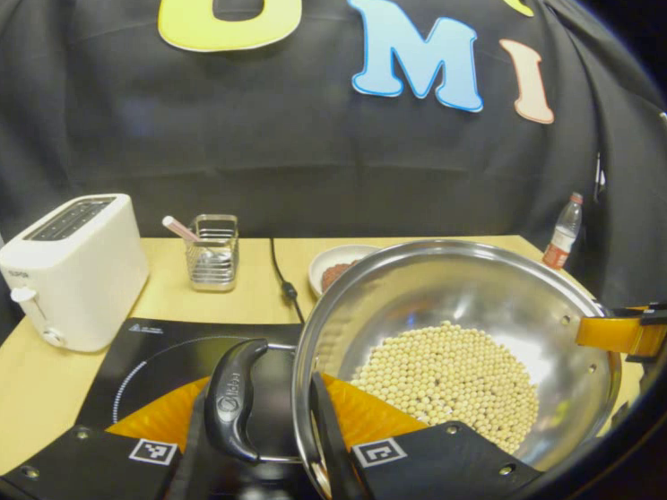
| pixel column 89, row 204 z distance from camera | 12.5 in |
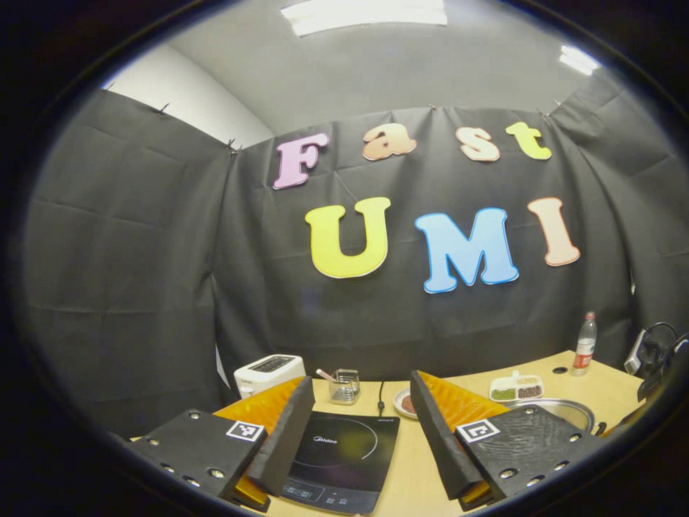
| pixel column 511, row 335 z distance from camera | 24.7 in |
